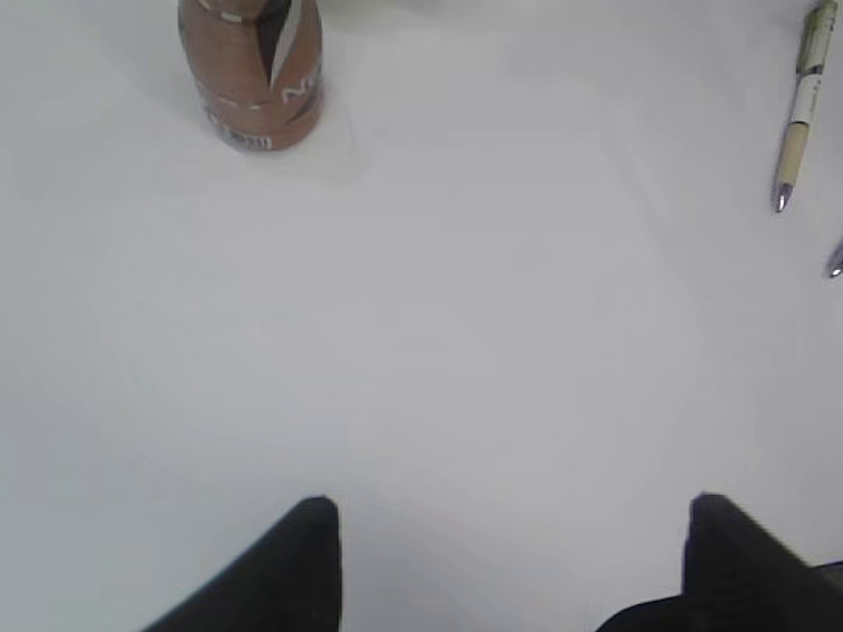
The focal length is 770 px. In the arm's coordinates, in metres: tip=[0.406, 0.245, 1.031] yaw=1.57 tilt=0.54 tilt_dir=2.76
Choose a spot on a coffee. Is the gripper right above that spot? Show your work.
Coffee: pixel (250, 71)
Spot straight below the gripper: (390, 482)
Error right in the picture: about -0.065 m
Error up in the picture: about 0.164 m
Picture right, in the arm's axes = (cos(yaw), sin(yaw)) = (cos(1.57), sin(1.57)) = (0.001, 1.000)
Picture up, in the arm's axes = (-sin(yaw), cos(yaw)) = (-1.000, 0.001)
Move = error right * picture right + error up * picture up = -0.065 * (0.001, 1.000) + 0.164 * (-1.000, 0.001) = (-0.164, -0.065) m
Target = tip + move = (0.406, 0.245) + (-0.164, -0.065) = (0.242, 0.180) m
Length of the move = sqrt((-0.164)^2 + (-0.065)^2) = 0.176 m
Lined up (within 0.02 m)? 0.176 >= 0.02, so no
